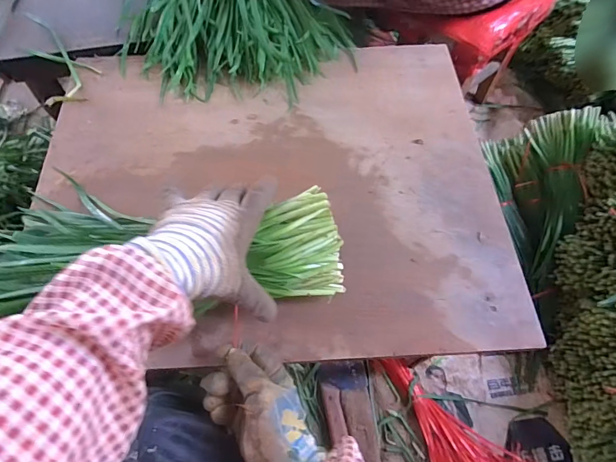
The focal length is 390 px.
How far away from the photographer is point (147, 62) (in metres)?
0.591

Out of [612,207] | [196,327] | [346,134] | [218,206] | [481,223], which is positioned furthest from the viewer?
[612,207]

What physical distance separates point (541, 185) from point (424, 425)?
518 millimetres

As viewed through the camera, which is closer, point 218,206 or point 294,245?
point 218,206

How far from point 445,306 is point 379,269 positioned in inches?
3.25

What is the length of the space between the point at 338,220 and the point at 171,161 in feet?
0.775

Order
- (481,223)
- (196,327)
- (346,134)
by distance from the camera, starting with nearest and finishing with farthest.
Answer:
(196,327) → (481,223) → (346,134)

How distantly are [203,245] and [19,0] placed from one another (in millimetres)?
658

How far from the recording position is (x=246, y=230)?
1.131ft

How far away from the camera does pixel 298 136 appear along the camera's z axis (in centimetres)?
54.2

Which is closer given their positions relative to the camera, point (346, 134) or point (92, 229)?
point (92, 229)

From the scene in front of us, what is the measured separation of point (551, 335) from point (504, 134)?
0.492m

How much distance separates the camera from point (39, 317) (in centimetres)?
21.6

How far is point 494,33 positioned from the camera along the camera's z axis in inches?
30.85

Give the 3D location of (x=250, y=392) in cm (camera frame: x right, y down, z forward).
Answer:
(-5.2, 14.4, 35.1)

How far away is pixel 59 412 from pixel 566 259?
805mm

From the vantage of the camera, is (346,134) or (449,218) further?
(346,134)

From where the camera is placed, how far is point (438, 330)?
43.3 centimetres

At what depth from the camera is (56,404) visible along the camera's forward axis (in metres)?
0.206

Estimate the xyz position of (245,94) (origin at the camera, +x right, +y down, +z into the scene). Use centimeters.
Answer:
(-9.2, -19.9, 57.3)

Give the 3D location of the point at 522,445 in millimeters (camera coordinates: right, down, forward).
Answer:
(382, 383, 719)

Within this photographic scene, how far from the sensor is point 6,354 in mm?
208

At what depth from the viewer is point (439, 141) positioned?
1.775 ft
